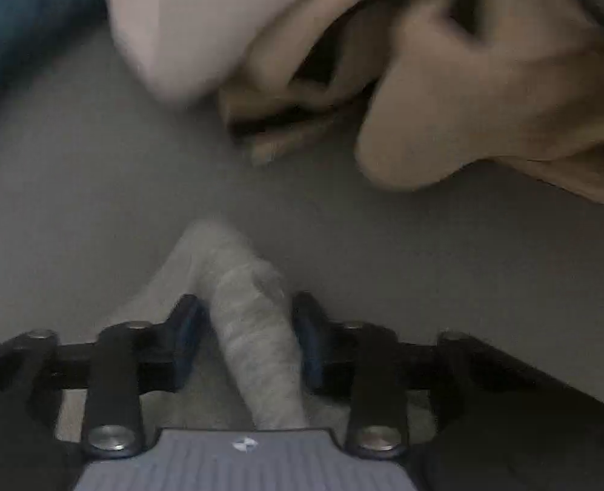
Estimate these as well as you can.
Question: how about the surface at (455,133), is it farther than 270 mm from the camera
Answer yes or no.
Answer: No.

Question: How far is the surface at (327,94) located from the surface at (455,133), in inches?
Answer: Approximately 2.2 in.

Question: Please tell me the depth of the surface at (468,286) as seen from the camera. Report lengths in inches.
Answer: Approximately 6.0 in.

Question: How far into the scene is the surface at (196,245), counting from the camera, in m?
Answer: Approximately 0.157 m.

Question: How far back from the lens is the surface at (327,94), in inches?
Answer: Approximately 6.6 in.

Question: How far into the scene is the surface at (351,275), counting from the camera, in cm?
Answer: Approximately 16.9 cm.

